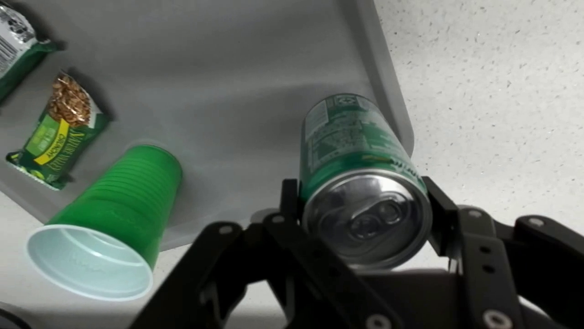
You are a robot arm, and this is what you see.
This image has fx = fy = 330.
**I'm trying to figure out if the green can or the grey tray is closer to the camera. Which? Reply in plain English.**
For the green can versus the grey tray, closer to the camera is the green can.

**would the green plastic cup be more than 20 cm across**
Nope.

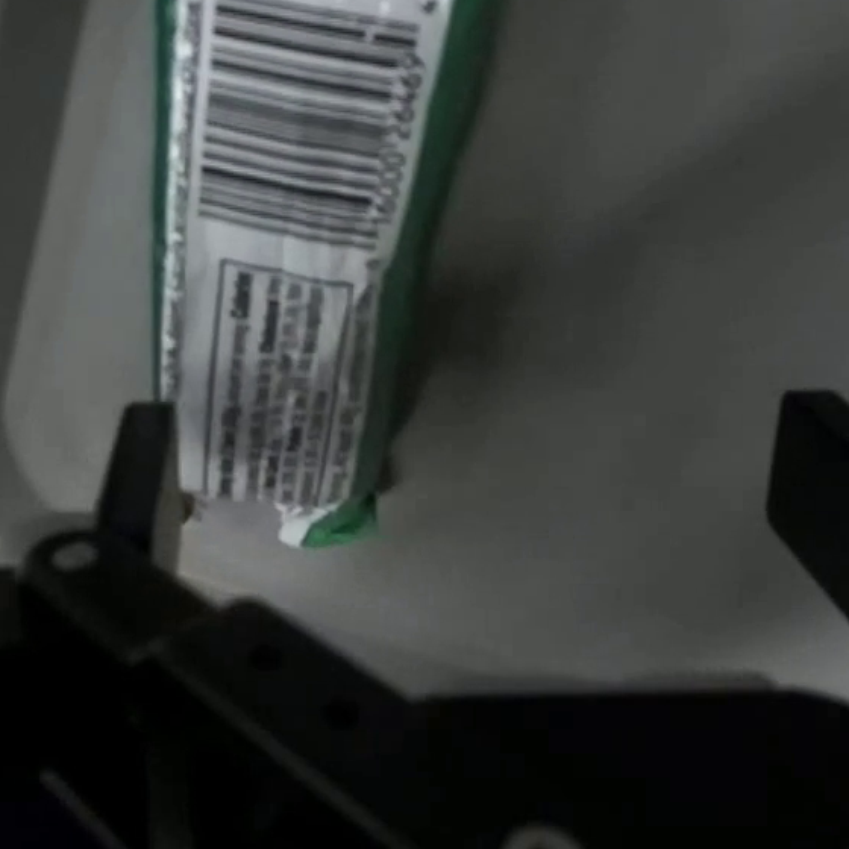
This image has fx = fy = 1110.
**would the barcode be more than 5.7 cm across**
Nope.

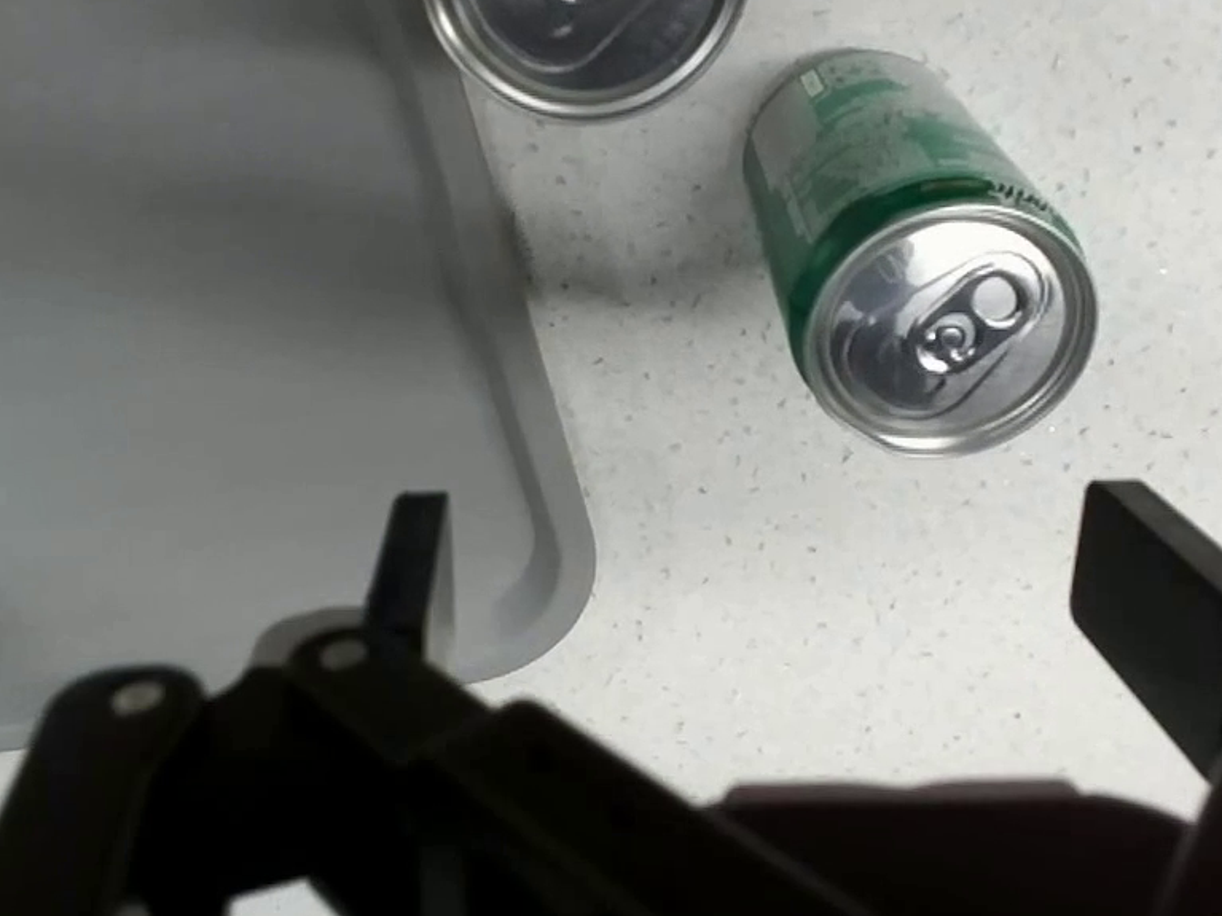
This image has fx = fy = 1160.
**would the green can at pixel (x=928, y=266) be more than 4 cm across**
Yep.

